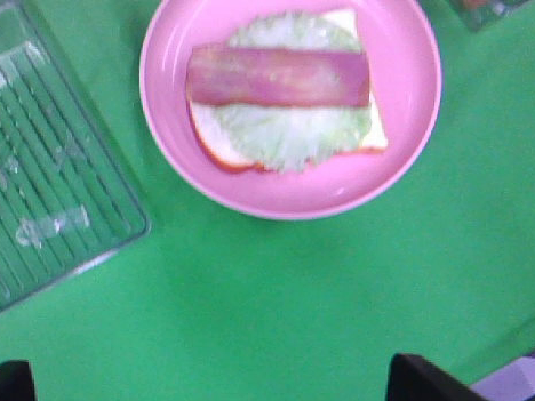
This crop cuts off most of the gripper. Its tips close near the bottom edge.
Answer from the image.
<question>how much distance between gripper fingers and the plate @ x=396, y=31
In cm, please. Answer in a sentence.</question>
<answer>The gap from the gripper tips to the plate is around 37.0cm.</answer>
